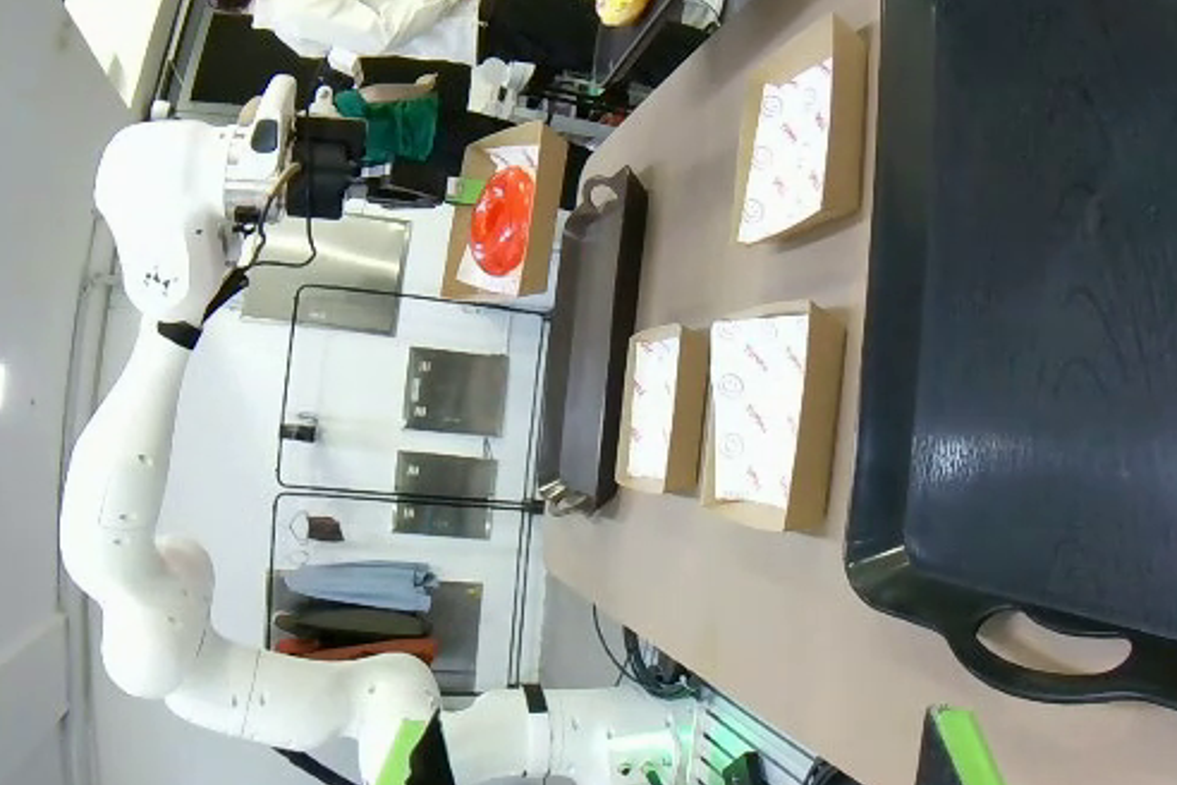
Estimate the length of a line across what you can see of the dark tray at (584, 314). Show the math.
Real span ≈ 39.1 cm
Edge pixels: (572, 507), (609, 177)
Apparent span = sqrt((609 - 572)^2 + (507 - 177)^2) = 332 px
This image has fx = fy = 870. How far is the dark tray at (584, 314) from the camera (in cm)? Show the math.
Distance = focal length * real span / apparent span = 870 * 39.1 / 332 = 102.5 cm
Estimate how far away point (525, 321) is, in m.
4.11
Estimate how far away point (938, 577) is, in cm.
41.3
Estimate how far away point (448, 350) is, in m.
3.99
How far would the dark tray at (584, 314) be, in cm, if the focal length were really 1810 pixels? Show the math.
Distance = focal length * real span / apparent span = 1810 * 39.1 / 332 = 213.2 cm
